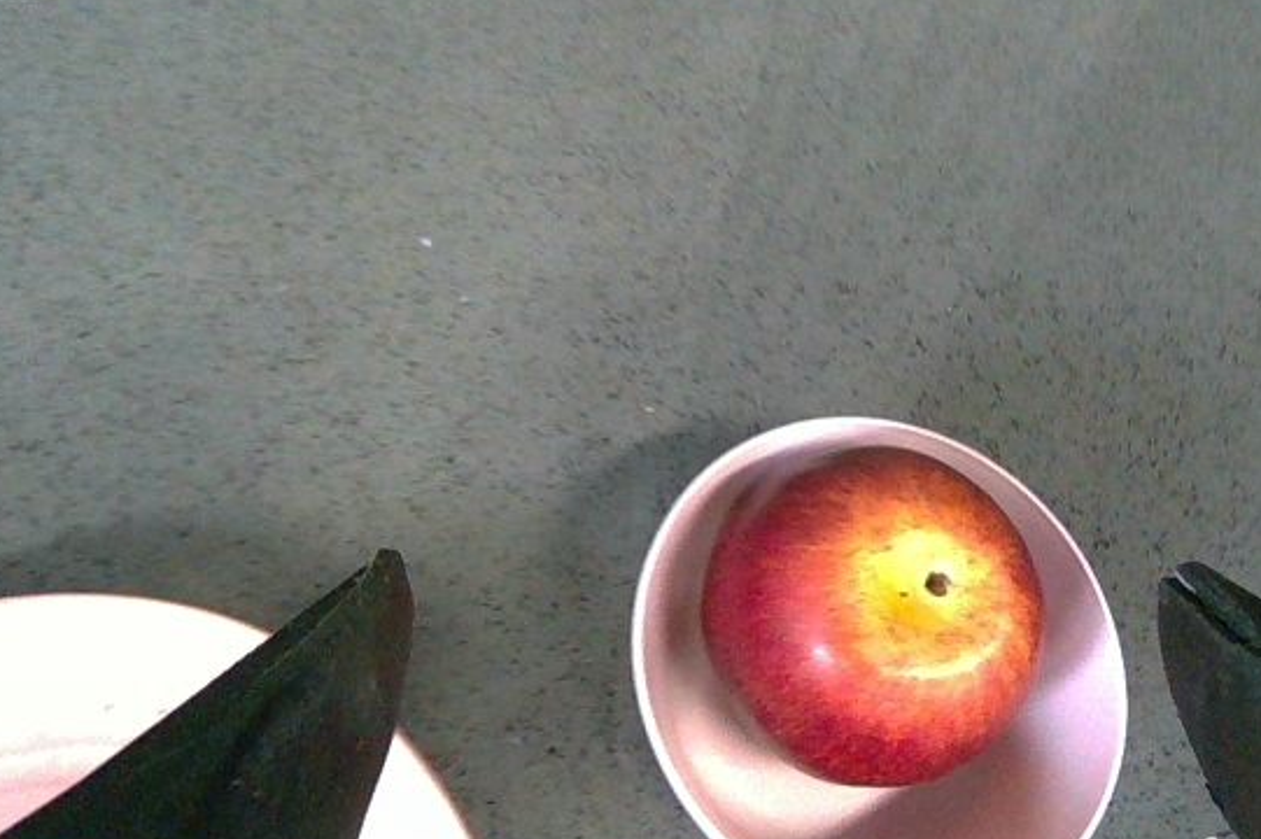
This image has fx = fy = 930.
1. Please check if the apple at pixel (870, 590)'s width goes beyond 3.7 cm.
yes
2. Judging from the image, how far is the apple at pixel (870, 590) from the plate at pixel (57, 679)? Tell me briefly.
Roughly 19.0 cm in a straight line.
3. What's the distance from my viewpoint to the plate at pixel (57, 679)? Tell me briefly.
Somewhere near 21.7 cm.
